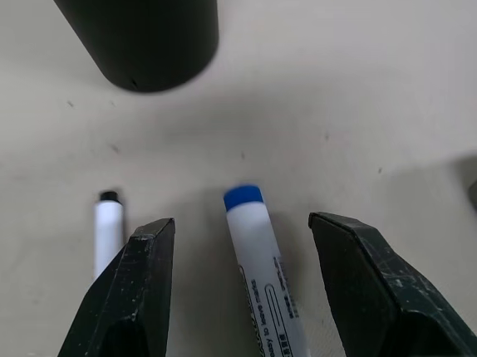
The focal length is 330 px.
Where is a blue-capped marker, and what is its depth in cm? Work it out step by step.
Pixel: (265, 290)
Edges: (247, 291), (287, 280)
Span in the image = √((287 - 247)² + (291 - 280)²) = 41 px
Physical span ≈ 1.3 cm
Distance = focal length · physical span / span in the image = 330 · 1.3 / 41 = 10.5 cm
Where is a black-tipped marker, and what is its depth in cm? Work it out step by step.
Pixel: (110, 230)
Edges: (94, 234), (125, 234)
Span in the image = 125 - 94 = 31 px
Physical span ≈ 1.1 cm
Distance = focal length · physical span / span in the image = 330 · 1.1 / 31 = 11.7 cm
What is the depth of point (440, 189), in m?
0.121
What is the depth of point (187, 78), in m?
0.153
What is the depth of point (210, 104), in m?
0.146
